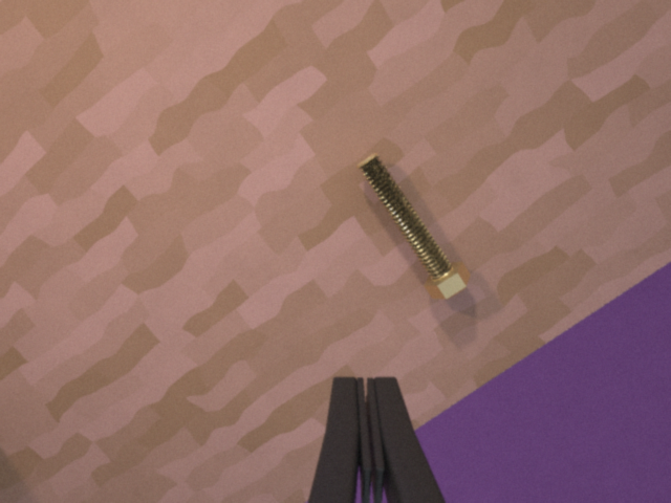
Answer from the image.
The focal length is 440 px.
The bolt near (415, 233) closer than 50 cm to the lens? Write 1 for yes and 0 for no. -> 1
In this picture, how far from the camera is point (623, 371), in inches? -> 54.1 in
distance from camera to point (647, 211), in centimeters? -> 35.0 cm
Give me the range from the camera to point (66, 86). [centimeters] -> 33.7 cm
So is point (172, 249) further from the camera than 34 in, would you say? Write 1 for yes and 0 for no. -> 0
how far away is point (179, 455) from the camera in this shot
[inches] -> 16.1 in
